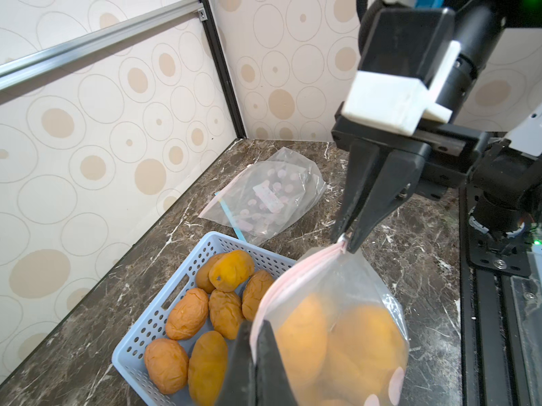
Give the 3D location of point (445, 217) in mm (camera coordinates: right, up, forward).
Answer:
(345, -27, 480)

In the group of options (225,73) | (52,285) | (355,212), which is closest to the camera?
(355,212)

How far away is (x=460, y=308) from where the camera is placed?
0.368 m

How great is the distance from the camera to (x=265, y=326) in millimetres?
87

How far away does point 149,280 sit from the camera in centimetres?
52.2

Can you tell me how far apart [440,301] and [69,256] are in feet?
2.521

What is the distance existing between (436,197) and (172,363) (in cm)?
39.5

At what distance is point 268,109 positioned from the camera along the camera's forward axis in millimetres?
875

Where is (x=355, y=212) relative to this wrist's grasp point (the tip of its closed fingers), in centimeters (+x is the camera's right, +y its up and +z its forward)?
(7.9, 4.2, 10.7)

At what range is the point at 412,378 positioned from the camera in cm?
32.1

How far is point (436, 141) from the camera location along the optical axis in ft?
0.543

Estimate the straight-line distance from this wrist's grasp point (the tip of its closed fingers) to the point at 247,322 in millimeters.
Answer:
8

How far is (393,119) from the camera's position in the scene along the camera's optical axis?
110 mm

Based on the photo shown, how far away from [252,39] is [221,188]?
1.533 ft

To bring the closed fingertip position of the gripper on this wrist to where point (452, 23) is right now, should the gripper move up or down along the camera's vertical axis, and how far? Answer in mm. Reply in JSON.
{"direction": "up", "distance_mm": 122}

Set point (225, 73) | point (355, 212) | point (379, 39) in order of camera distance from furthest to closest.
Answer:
point (225, 73)
point (355, 212)
point (379, 39)

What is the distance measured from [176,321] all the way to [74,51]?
1.810 feet

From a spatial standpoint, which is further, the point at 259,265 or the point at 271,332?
the point at 259,265

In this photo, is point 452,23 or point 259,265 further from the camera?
point 259,265

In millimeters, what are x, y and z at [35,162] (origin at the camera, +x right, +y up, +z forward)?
(-496, 79, 441)

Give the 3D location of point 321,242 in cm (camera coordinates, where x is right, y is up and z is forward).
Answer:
(10.7, -7.9, 49.9)

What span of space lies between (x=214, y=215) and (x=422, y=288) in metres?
0.465

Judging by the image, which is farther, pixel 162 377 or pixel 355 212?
pixel 162 377

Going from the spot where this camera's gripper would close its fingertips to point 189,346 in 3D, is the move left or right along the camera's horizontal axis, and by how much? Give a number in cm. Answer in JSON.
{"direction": "left", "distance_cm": 13.9}

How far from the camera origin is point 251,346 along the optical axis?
0.254 ft

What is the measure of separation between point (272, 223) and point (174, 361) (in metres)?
0.323

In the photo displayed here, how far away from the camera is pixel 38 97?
0.430 m
